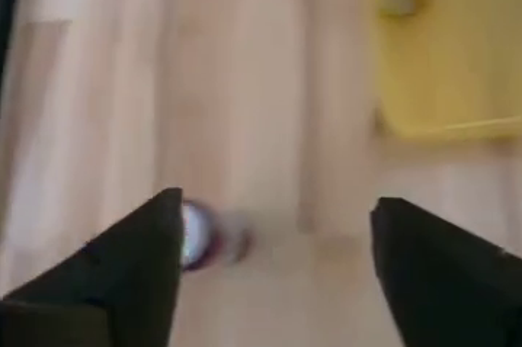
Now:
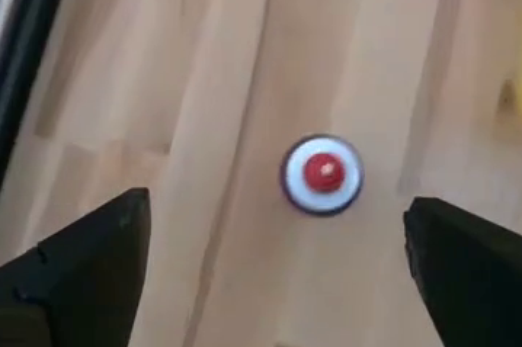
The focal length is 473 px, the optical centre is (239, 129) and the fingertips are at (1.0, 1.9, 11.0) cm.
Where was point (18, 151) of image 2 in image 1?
out of view
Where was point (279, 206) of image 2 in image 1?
[198, 265]
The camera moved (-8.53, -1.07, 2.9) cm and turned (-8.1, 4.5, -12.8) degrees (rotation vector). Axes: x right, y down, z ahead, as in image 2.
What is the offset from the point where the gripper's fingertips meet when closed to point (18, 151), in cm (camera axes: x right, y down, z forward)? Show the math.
Match in image 1: out of view, so can't triangulate
Depth ≈ 29.4 cm
Right of the camera ≈ -13.9 cm
Down from the camera ≈ 1.4 cm
Offset = (right, down, depth) − fingertips = (-13.9, 1.4, 29.4) − (1.0, 1.9, 11.0) = (-14.9, -0.5, 18.4) cm
Is that point where the fingertips would close? no
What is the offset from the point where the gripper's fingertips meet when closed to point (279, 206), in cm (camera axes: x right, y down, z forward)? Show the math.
Match in image 1: (198, 265)
Lens distortion: small
With the camera's turn undone = (198, 265) rotated by (8.1, -4.5, 12.8) degrees = (141, 180)
Disparity in x = 141 − 279 = -138 px
Pixels from centre = 141 − 239 = -98 px
Depth = (focal length × move right − pixels from centre × move ahead) / disparity = (473 × (-8.53) − (-98) × 2.9) / (-138) = (-4034.69 − (-284.2)) / (-138) = -3750.49 / (-138) = 27.2 cm
Right of the camera = (x − centre x) × depth / focal length = (279 − 239) × 27.2 / 473 = 2.3 cm
Down from the camera = (y − centre y) × depth / focal length = (206 − 129) × 27.2 / 473 = 4.4 cm
Offset = (right, down, depth) − fingertips = (2.3, 4.4, 27.2) − (1.0, 1.9, 11.0) = (1.3, 2.5, 16.2) cm
Is that point where the fingertips would close? no
